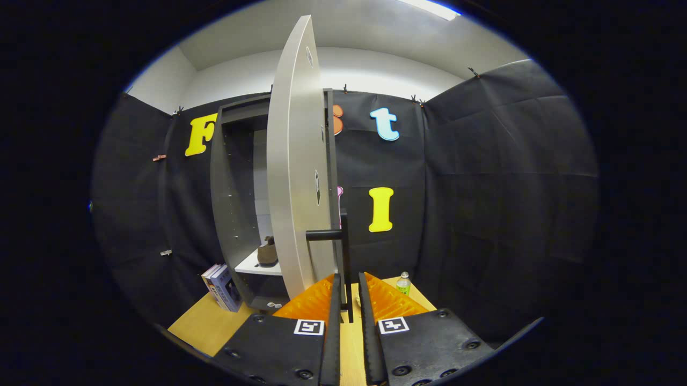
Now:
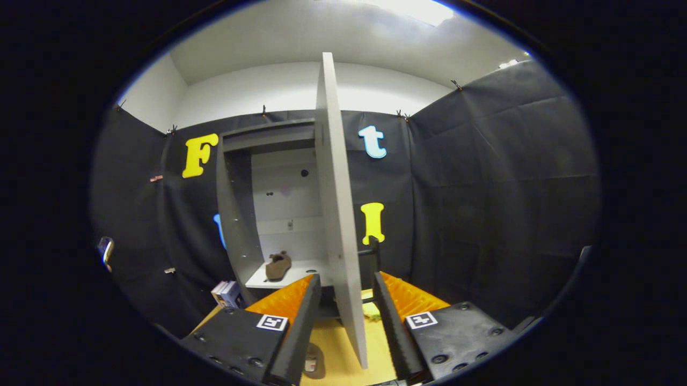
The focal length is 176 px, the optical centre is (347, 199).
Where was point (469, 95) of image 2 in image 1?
[488, 82]
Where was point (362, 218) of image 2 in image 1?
[368, 203]
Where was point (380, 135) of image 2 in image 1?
[393, 118]
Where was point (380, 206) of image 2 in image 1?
[389, 191]
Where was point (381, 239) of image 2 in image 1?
[388, 227]
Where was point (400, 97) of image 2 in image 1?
[415, 84]
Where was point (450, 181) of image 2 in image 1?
[465, 169]
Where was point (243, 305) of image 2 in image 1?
[236, 292]
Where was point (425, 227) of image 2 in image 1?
[436, 217]
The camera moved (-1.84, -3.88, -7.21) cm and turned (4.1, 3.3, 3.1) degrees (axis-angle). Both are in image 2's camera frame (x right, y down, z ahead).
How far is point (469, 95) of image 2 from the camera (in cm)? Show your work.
Match in image 1: (488, 82)
Lens distortion: too large to triangulate
Estimated depth ≈ 60.7 cm
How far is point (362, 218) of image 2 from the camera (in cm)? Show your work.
Match in image 1: (368, 203)
Lens distortion: small
Corrected for the turn = (368, 203) rotated by (-4.1, -3.3, -3.1) degrees = (358, 215)
Disparity in x = 358 − 362 = -4 px, too small to triangulate
Estimated depth ≈ 113.7 cm
